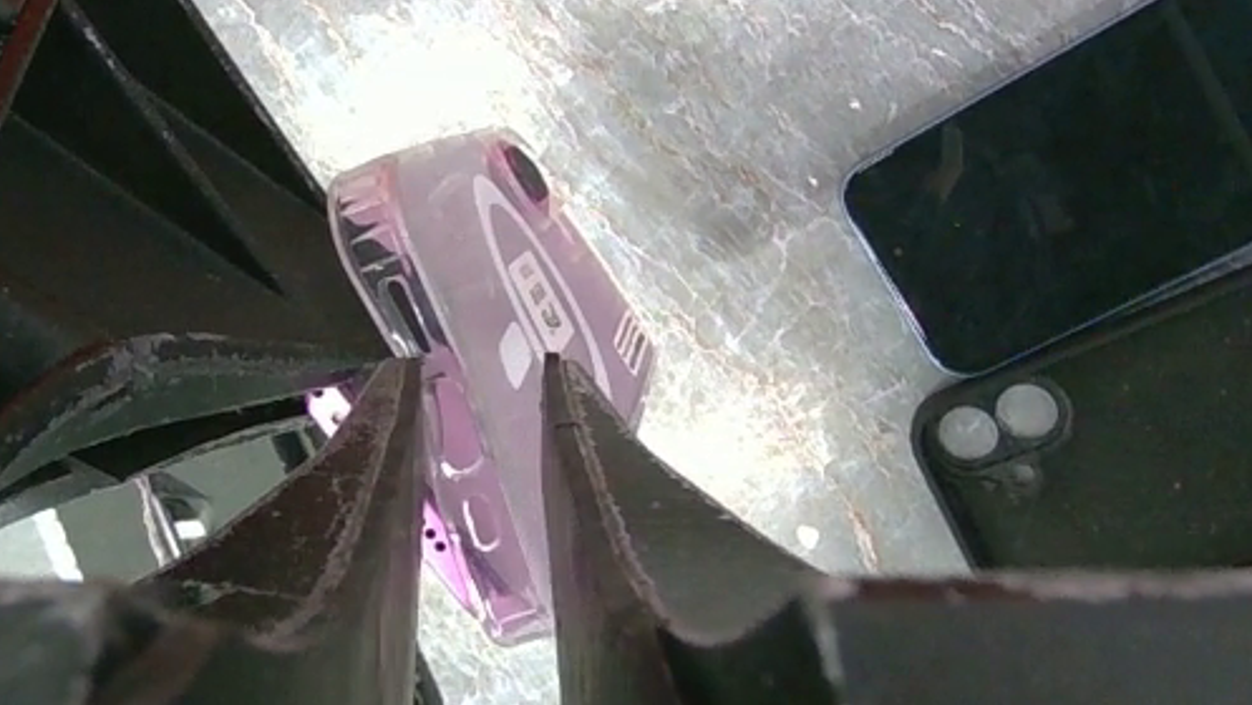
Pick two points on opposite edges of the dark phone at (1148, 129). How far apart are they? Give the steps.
Physical size: about 6.9 cm
Opposite edges: (1095, 35), (1221, 259)
Size in the image = sqrt((1221 - 1095)^2 + (259 - 35)^2) = 257 px
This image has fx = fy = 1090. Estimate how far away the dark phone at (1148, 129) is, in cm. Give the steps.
Distance = focal length * physical size / size in the image = 1090 * 6.9 / 257 = 29.3 cm
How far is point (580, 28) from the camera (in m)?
0.356
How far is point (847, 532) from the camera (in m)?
0.340
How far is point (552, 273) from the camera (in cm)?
17.7
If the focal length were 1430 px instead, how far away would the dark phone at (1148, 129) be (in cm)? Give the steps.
Distance = focal length * physical size / size in the image = 1430 * 6.9 / 257 = 38.4 cm
